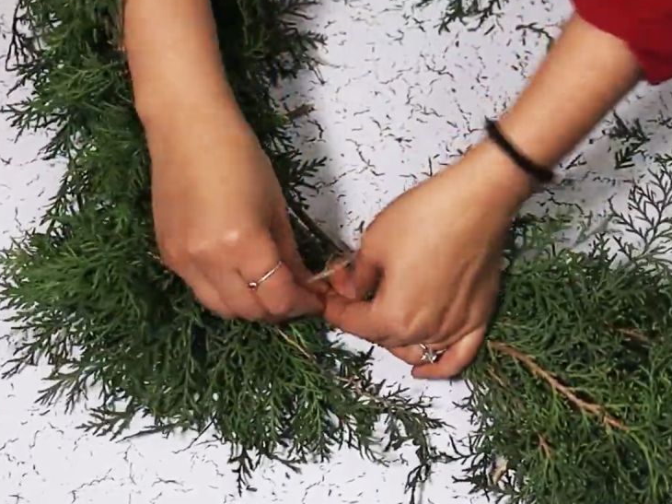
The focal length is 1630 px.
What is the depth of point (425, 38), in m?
1.14
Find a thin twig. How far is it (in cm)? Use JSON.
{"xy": [558, 385], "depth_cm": 103.2}
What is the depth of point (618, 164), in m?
1.11
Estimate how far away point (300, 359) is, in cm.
105.1
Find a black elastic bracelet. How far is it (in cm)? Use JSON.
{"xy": [516, 155], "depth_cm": 94.7}
